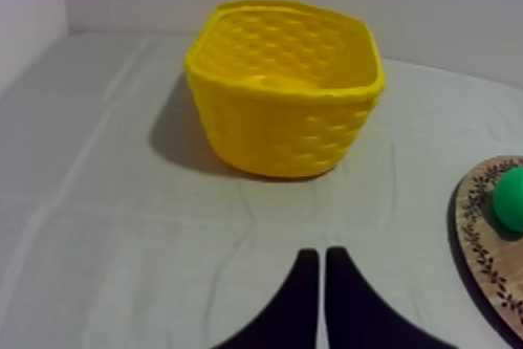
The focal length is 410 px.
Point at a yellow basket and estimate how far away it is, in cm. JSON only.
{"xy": [285, 77], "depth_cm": 54.9}
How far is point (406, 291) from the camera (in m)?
0.336
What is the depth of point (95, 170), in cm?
38.1
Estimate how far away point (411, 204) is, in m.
0.421
